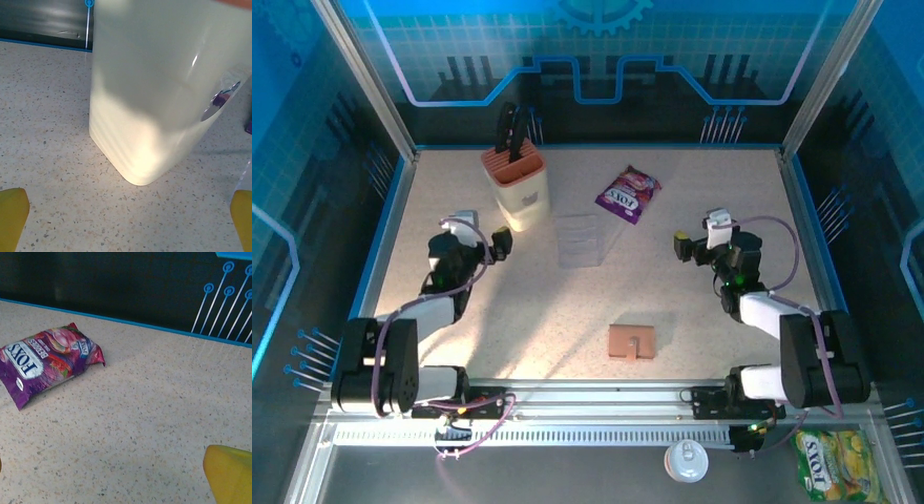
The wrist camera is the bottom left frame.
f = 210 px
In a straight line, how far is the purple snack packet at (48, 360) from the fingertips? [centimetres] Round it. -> 23 centimetres.
